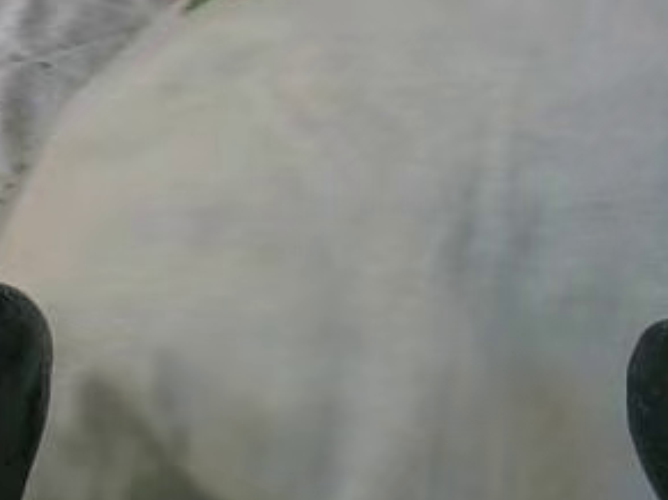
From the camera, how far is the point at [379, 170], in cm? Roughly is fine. 15 centimetres
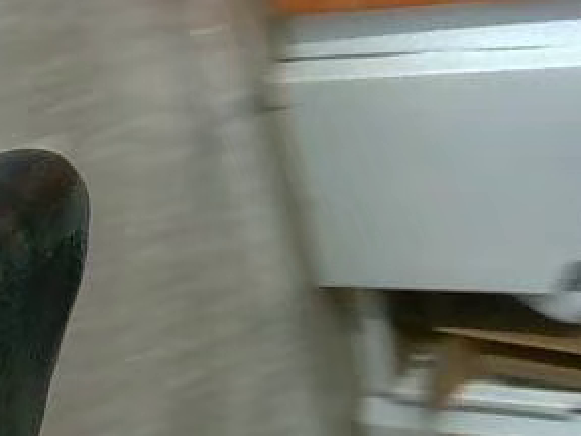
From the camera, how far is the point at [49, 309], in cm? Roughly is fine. 9 centimetres
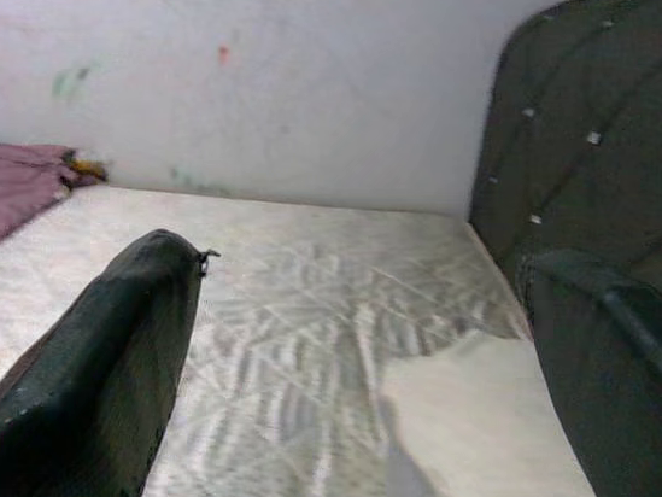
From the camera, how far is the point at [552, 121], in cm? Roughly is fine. 85 centimetres
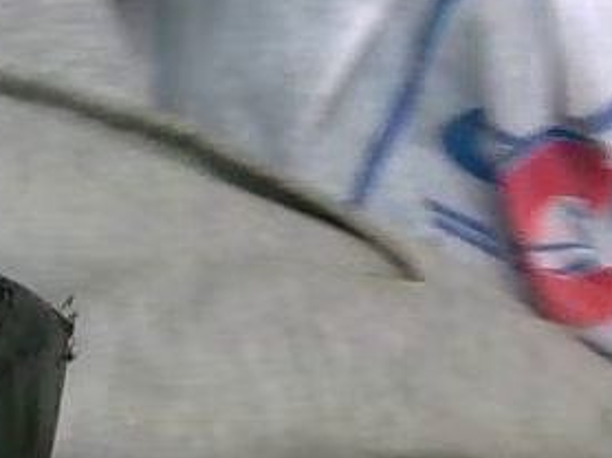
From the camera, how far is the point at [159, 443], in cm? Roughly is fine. 18 centimetres
